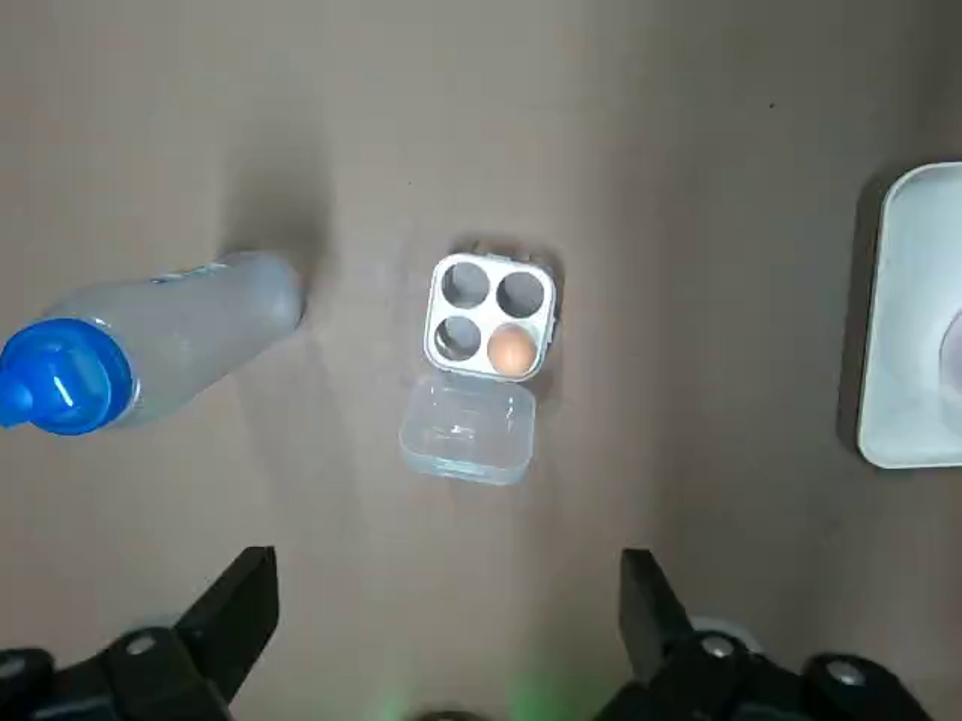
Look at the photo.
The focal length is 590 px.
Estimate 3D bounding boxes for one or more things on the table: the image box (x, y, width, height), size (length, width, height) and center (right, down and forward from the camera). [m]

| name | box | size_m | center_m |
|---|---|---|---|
| white egg carton | [424, 252, 132, 130] | [0.107, 0.103, 0.033] | [0.008, -0.040, 0.511] |

